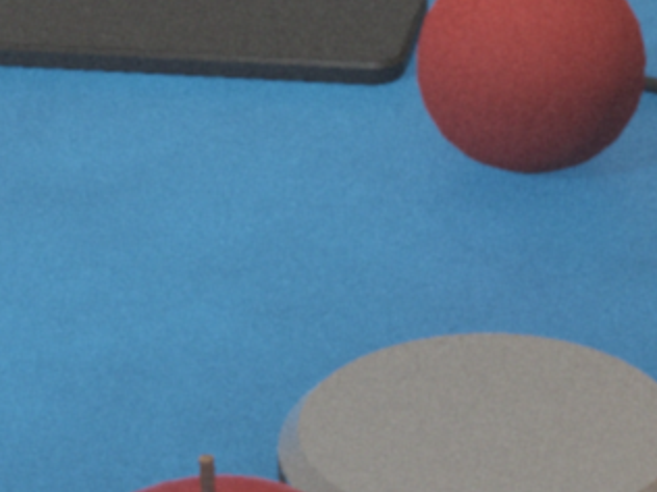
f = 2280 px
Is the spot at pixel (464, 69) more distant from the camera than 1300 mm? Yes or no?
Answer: No
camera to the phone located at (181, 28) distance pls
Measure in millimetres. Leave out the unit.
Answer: 748
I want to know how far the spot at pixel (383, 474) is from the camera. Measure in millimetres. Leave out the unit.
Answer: 441
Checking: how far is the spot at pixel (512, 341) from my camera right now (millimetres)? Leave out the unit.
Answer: 489
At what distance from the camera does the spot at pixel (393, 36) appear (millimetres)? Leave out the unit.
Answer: 738
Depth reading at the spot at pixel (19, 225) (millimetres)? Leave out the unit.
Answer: 631
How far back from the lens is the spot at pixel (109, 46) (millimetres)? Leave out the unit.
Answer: 733
